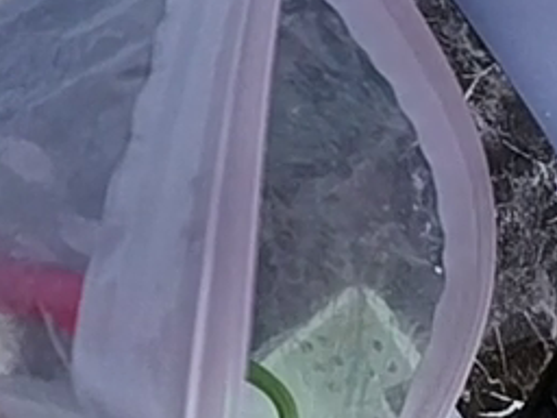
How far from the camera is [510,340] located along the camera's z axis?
58.6 centimetres

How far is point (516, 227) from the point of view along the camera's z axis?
25.50 inches

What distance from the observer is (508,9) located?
0.778 m

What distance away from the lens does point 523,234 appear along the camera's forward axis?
0.652 m

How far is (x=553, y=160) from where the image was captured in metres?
0.735
